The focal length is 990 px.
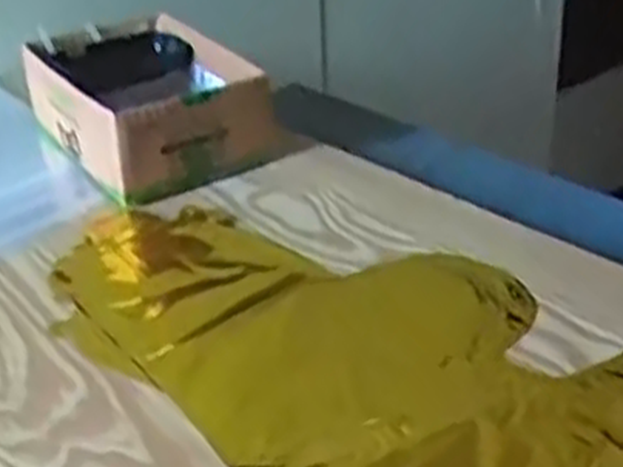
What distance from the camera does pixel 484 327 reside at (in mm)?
539

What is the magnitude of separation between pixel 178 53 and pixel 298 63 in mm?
497

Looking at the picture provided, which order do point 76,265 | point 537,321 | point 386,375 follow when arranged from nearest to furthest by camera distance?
point 386,375, point 537,321, point 76,265

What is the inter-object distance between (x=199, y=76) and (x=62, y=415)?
369mm

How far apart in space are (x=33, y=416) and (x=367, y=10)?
802 millimetres

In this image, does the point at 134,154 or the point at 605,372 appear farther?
the point at 134,154

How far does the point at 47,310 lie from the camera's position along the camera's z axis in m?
0.594

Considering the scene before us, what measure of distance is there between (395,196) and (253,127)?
4.73 inches

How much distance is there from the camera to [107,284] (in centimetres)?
62.4

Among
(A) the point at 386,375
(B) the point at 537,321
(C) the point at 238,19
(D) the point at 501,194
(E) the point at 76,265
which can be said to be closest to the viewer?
(A) the point at 386,375

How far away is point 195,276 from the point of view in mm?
608

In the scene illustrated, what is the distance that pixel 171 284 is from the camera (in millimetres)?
609

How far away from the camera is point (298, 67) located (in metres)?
1.311

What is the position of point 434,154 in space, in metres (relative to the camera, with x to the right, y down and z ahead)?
(0.098, -0.063, 0.795)

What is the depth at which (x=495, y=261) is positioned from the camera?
62.1cm

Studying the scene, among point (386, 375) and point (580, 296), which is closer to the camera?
point (386, 375)

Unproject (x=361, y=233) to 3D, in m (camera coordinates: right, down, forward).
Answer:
(0.033, 0.000, 0.653)

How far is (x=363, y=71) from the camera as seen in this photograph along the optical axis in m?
1.265

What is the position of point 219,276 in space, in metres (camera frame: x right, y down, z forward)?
(-0.056, 0.026, 0.608)

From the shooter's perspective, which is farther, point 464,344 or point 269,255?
point 269,255

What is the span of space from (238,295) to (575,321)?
0.198 metres

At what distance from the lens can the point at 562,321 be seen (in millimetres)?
557

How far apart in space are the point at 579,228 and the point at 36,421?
424 millimetres
